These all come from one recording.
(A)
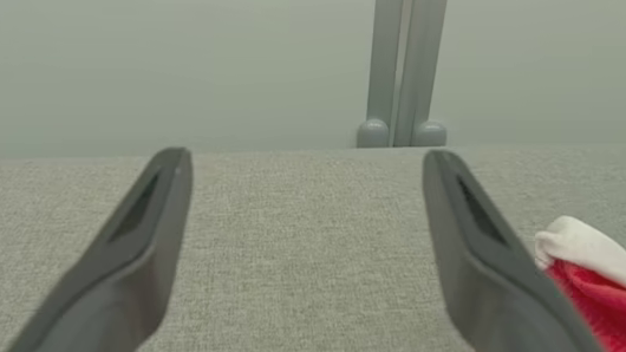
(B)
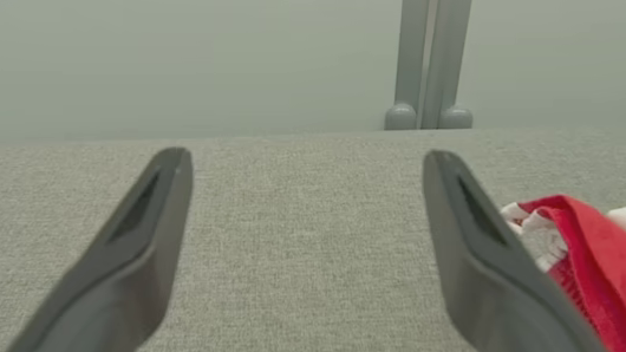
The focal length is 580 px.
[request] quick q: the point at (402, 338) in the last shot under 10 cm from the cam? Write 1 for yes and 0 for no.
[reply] 0
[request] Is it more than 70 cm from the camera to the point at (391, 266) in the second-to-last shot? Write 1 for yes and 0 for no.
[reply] 0
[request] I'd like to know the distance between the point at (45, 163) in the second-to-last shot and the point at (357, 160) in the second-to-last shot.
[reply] 20.3 cm
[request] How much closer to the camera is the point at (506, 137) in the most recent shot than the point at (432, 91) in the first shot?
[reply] 27.8 cm
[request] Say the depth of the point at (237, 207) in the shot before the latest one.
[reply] 32.3 cm
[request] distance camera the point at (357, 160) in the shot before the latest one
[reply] 38.8 cm
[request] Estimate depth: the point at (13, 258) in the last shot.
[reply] 28.9 cm
